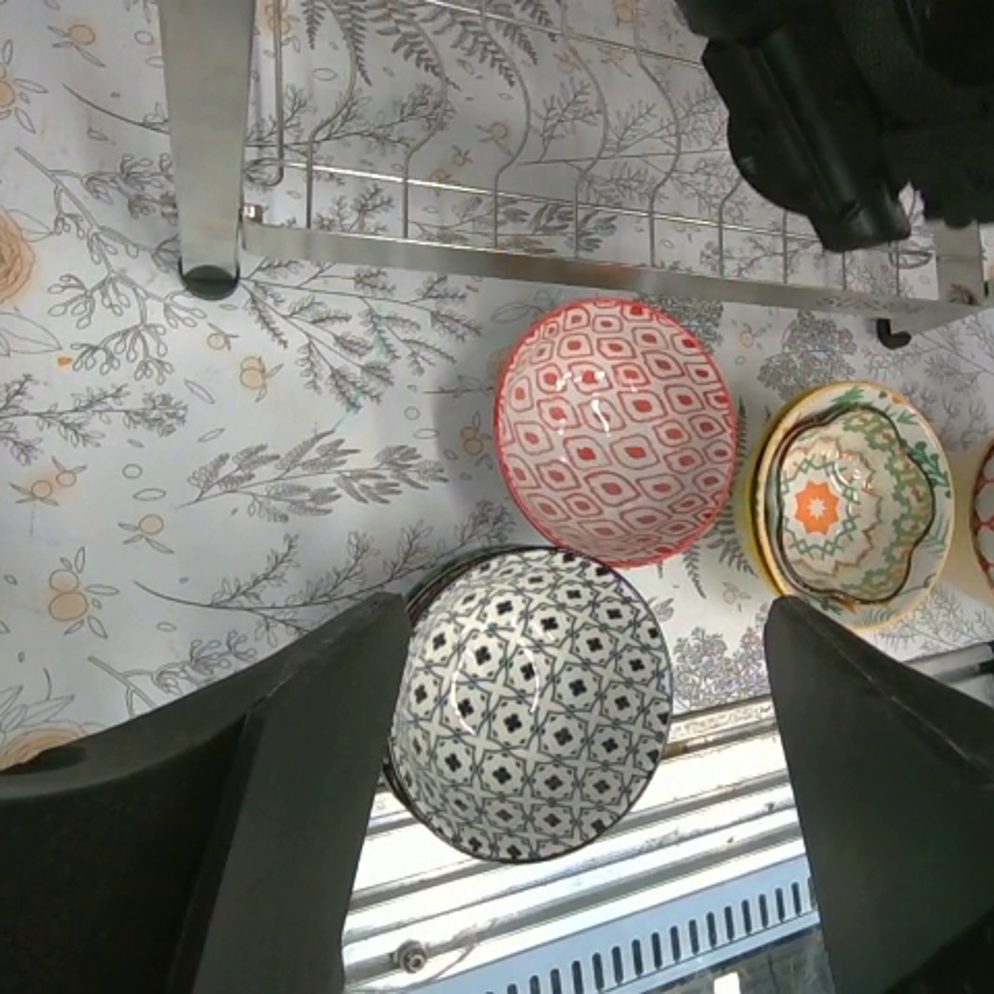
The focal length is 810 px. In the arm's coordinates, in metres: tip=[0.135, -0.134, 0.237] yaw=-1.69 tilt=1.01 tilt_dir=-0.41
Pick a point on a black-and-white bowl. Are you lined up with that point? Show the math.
Black-and-white bowl: at (531, 719)
Spot straight below the gripper: (379, 584)
Error right in the image ≈ 0.057 m
Error up in the image ≈ -0.057 m
Image right, in the arm's axes = (cos(yaw), sin(yaw)) = (cos(-1.69), sin(-1.69)) = (-0.119, -0.993)
Image up, in the arm's axes = (-sin(yaw), cos(yaw)) = (0.993, -0.119)
Move = error right * image right + error up * image up = 0.057 * (-0.119, -0.993) + (-0.057) * (0.993, -0.119) = (-0.063, -0.050) m
Goal = tip + move = (0.135, -0.134) + (-0.063, -0.050) = (0.072, -0.184) m
Distance to move = sqrt((-0.063)^2 + (-0.050)^2) = 0.080 m
Lined up (within 0.02 m)? 0.080 >= 0.02, so no
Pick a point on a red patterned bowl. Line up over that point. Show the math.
Red patterned bowl: at (614, 425)
Spot straight below the gripper: (379, 584)
Error right in the image ≈ 0.110 m
Error up in the image ≈ 0.078 m
Image right, in the arm's axes = (cos(yaw), sin(yaw)) = (cos(-1.69), sin(-1.69)) = (-0.119, -0.993)
Image up, in the arm's axes = (-sin(yaw), cos(yaw)) = (0.993, -0.119)
Move = error right * image right + error up * image up = 0.110 * (-0.119, -0.993) + 0.078 * (0.993, -0.119) = (0.064, -0.119) m
Goal = tip + move = (0.135, -0.134) + (0.064, -0.119) = (0.199, -0.253) m
Distance to move = sqrt(0.064^2 + (-0.119)^2) = 0.135 m
Lined up before moving (within 0.02 m)? 0.135 >= 0.02, so no
